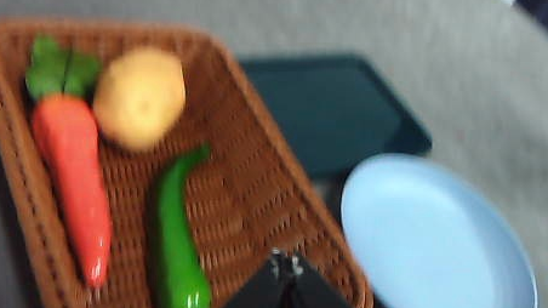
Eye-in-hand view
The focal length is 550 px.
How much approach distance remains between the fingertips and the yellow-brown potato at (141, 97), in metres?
0.267 m.
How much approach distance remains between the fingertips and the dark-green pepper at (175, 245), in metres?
0.198 m.
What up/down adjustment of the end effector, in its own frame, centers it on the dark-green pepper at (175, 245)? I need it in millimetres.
100 mm down.
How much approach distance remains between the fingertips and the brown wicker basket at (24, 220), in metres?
0.163 m.
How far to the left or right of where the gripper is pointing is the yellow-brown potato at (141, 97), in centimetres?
10.2 cm left.
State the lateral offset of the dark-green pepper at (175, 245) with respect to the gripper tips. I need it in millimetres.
71 mm left.
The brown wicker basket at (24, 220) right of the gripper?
No.
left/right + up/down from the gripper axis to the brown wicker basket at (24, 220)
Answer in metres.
0.142 m left; 0.064 m down.
